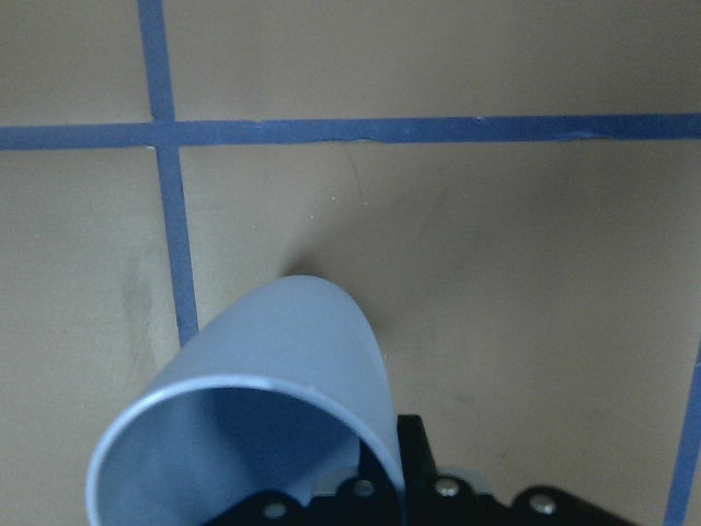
(1) the camera and the point at [172, 341] more than 50 cm apart? Write 1 for yes and 0 for no.
Solution: 0
(2) Work out which of the point at [394, 427] and the point at [587, 244] is closer to the camera.
Solution: point at [394, 427]
(3) closer one? the point at [126, 252] / the point at [346, 31]
Solution: point at [346, 31]
(4) How far does the camera sit from the point at [622, 299] (centimeters)?
Solution: 22.1
(5) Taking depth into account, what's the distance between the point at [587, 244] and the point at [622, 299] (centimeters)?
Solution: 3.1
(6) What depth does the camera see the point at [389, 281] at (centimeters)?
Solution: 22.6
(7) How far is the point at [394, 427] away from the point at [172, 341] (centimeters)?
Solution: 14.2
